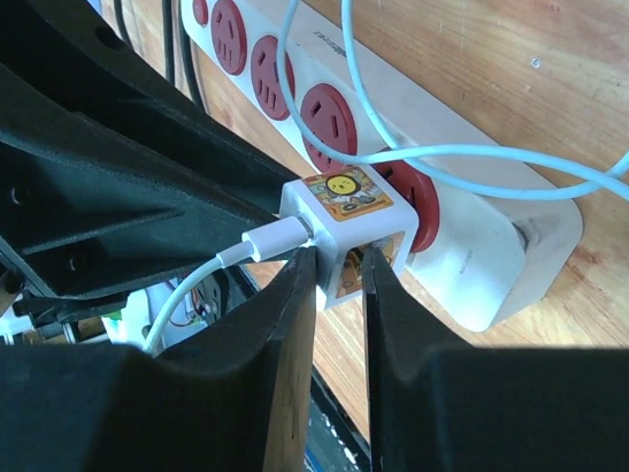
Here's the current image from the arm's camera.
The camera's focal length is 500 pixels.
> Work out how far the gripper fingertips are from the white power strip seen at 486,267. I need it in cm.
4.3 centimeters.
